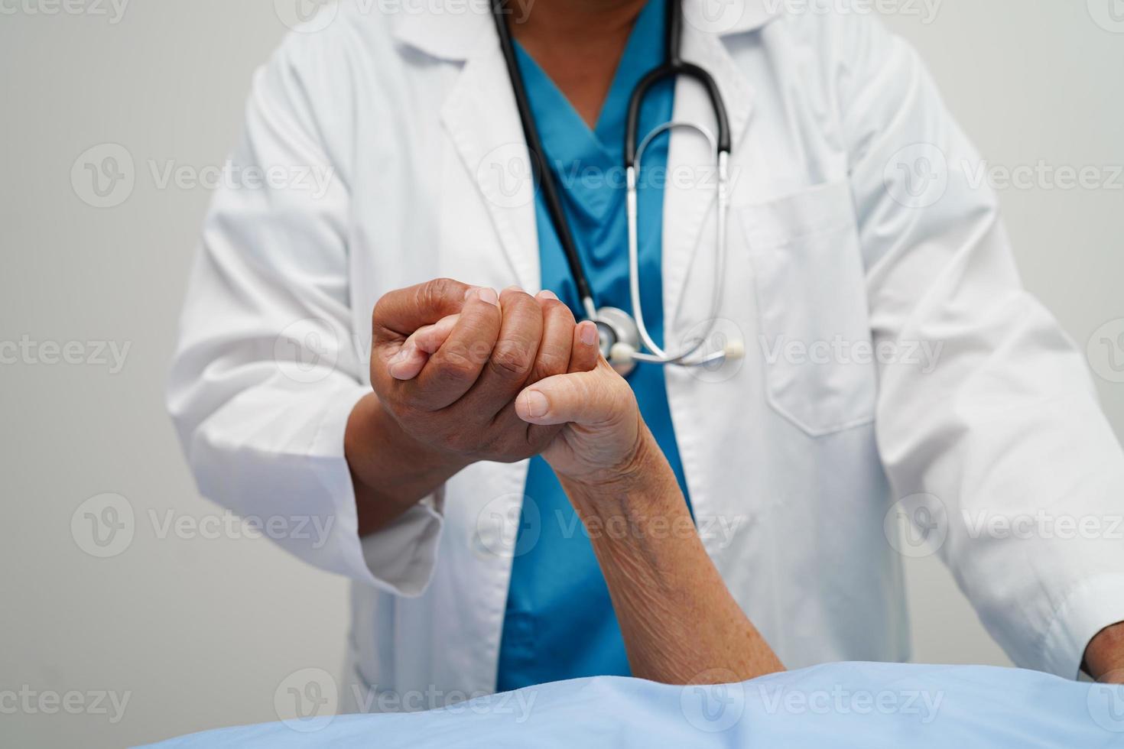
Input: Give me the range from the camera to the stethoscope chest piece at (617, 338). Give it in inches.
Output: roughly 34.4 in
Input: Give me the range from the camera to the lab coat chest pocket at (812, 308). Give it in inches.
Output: roughly 36.3 in
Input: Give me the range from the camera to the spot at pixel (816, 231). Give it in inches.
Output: roughly 36.0 in
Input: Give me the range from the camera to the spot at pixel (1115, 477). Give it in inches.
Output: roughly 31.5 in
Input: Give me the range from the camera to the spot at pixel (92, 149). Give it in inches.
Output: roughly 46.4 in
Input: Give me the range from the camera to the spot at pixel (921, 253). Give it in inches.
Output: roughly 35.8 in
